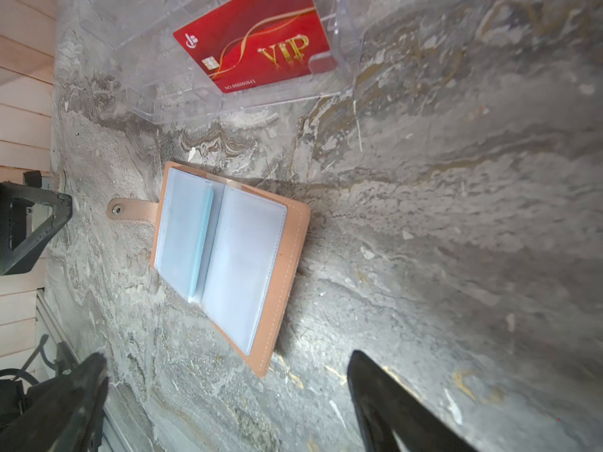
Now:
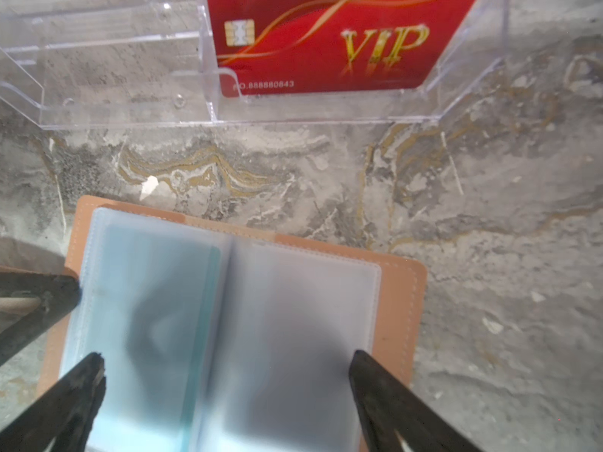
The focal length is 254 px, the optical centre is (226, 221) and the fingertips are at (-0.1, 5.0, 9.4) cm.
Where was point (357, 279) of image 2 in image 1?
[273, 214]
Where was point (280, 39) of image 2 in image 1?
[230, 61]
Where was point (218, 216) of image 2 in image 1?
[219, 170]
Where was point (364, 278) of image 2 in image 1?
[277, 214]
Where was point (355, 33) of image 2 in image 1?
[265, 49]
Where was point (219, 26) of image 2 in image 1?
[200, 62]
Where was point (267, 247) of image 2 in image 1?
[234, 191]
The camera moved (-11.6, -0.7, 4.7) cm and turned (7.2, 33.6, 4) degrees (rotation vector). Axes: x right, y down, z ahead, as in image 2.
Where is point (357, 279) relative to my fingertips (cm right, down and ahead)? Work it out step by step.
Same point in image 1: (273, 214)
Lens distortion: small
Corrected for the turn = (273, 214) rotated by (-7.2, -33.6, -4) degrees = (118, 250)
Parallax in x = 118 − 357 = -239 px
Pixels from centre = 118 − 226 = -108 px
Depth = (focal length × move right − pixels from centre × move ahead) / parallax = (254 × (-11.6) − (-108) × 4.7) / (-239) = (-2946.4 − (-507.6)) / (-239) = -2438.8 / (-239) = 10.2 cm
Right of the camera = (x − centre x) × depth / focal length = (357 − 226) × 10.2 / 254 = 5.3 cm
Down from the camera = (y − centre y) × depth / focal length = (279 − 221) × 10.2 / 254 = 2.3 cm
Offset = (right, down, depth) − fingertips = (5.3, 2.3, 10.2) − (-0.1, 5.0, 9.4) = (5.4, -2.7, 0.8) cm
Would the fingertips close on that exact spot? no
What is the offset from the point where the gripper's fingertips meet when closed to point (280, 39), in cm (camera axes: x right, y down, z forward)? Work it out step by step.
Same point in image 1: (230, 61)
Lens distortion: small
Corrected for the turn = (230, 61) rotated by (-7.2, -33.6, -4) degrees = (57, 83)
Parallax in x = 57 − 280 = -223 px
Pixels from centre = 57 − 226 = -169 px
Depth = (focal length × move right − pixels from centre × move ahead) / parallax = (254 × (-11.6) − (-169) × 4.7) / (-223) = (-2946.4 − (-794.3)) / (-223) = -2152.1 / (-223) = 9.7 cm
Right of the camera ≈ 2.1 cm
Down from the camera ≈ -6.5 cm
Offset = (right, down, depth) − fingertips = (2.1, -6.5, 9.7) − (-0.1, 5.0, 9.4) = (2.2, -11.5, 0.3) cm
Would the fingertips close on that exact spot? no
